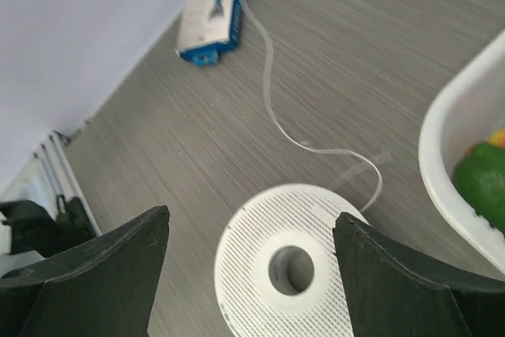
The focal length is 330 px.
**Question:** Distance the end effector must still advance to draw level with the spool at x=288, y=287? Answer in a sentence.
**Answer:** Along where the gripper points, the separation between its tips and the spool at x=288, y=287 is 69mm.

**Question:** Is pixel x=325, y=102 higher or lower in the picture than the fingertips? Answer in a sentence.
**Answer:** Pixel x=325, y=102 is higher in the picture.

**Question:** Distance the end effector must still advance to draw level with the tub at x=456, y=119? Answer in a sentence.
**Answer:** Along where the gripper points, the separation between its tips and the tub at x=456, y=119 is 136mm.

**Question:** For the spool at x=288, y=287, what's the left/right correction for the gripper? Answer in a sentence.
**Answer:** Measured sideways from the fingers, the position of the spool at x=288, y=287 is 41mm to the right.

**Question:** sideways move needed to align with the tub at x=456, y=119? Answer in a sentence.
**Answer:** Measured sideways from the fingers, the position of the tub at x=456, y=119 is 174mm to the right.

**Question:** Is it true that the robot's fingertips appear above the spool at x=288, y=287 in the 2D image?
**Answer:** Yes.

